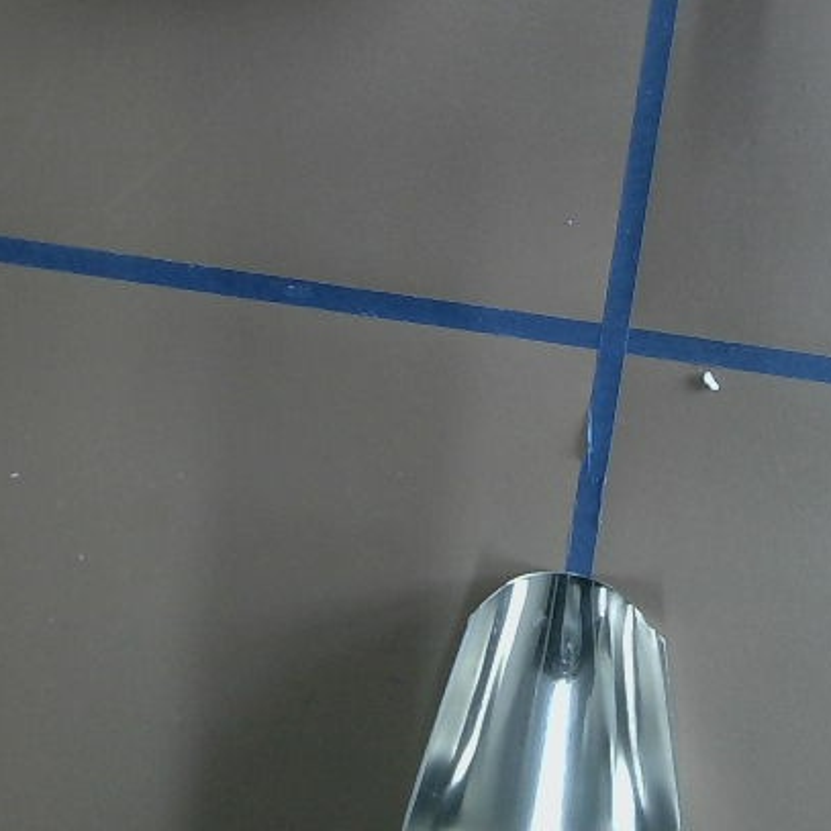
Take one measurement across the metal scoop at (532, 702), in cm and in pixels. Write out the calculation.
Actual size: about 8.1 cm
Opposite edges: (442, 702), (668, 702)
Size in the image = 668 - 442 = 226 px
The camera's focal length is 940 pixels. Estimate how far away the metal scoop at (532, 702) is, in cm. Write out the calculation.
Distance from the camera = focal length * actual size / size in the image = 940 * 8.1 / 226 = 33.7 cm
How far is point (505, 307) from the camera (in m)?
0.355
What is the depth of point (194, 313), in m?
0.355
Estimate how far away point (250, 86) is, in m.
0.358
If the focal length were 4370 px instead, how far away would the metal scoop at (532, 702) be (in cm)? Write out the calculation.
Distance from the camera = focal length * actual size / size in the image = 4370 * 8.1 / 226 = 156.6 cm
